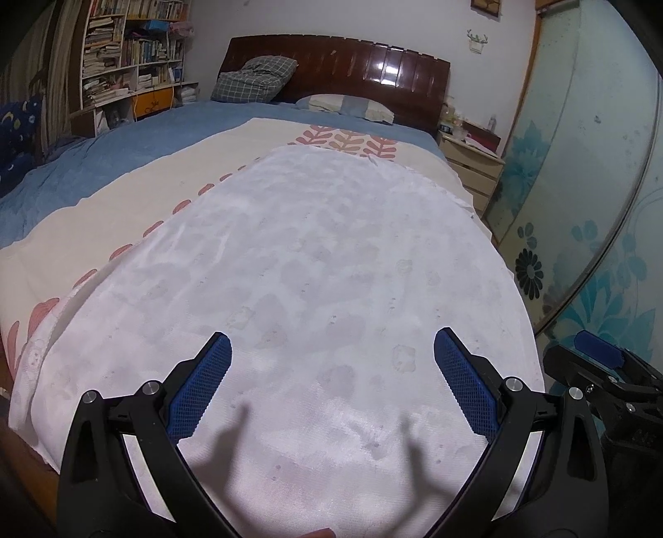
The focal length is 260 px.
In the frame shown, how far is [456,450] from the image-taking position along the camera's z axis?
13.8 cm

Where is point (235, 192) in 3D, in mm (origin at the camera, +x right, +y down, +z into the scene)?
(-171, -134, 424)

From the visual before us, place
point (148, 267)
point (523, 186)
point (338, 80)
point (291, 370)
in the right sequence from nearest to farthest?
point (291, 370), point (148, 267), point (523, 186), point (338, 80)

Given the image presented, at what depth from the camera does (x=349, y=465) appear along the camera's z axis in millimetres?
123

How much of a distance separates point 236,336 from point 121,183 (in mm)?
523

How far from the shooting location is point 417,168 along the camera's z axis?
2.324 feet

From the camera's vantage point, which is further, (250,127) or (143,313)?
(250,127)

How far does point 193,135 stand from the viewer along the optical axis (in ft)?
2.464

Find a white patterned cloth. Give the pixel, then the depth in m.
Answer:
(315,290), 0.261 m

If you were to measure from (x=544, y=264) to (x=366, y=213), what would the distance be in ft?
3.517

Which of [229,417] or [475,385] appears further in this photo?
[229,417]

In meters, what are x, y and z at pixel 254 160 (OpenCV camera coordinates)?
(-0.185, -0.258, 0.564)

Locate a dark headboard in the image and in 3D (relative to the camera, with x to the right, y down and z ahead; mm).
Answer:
(352,70), at (157, -1413, 1438)

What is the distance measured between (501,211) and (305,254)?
174.7cm

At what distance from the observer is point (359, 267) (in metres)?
0.302

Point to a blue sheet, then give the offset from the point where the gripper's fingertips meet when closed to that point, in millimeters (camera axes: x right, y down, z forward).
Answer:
(124, 157), offset (-659, -385, 431)

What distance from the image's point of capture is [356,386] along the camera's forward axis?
0.179 metres

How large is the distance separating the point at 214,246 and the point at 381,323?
0.723 ft

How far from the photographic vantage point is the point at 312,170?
555 mm

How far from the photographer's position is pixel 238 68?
1.537m
